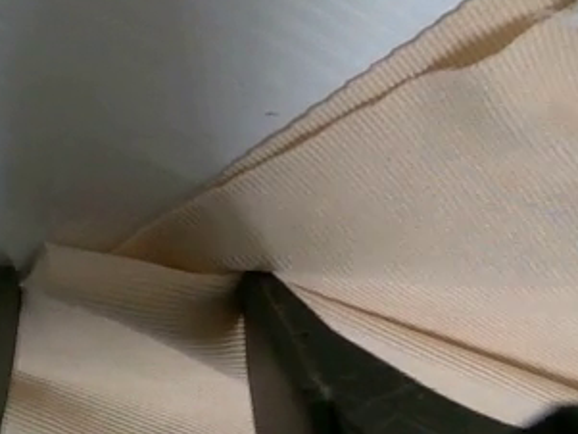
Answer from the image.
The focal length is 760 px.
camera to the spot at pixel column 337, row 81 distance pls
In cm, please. Roughly 11.5 cm.
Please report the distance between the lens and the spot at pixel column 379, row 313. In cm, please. Roughly 15.9 cm.
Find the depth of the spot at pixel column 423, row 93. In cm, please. Roughly 11.7 cm.
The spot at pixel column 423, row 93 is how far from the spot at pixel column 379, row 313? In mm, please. Roughly 56 mm.
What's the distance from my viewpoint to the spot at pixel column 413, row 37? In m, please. Roughly 0.110 m.
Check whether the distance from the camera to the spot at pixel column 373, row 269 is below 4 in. No.
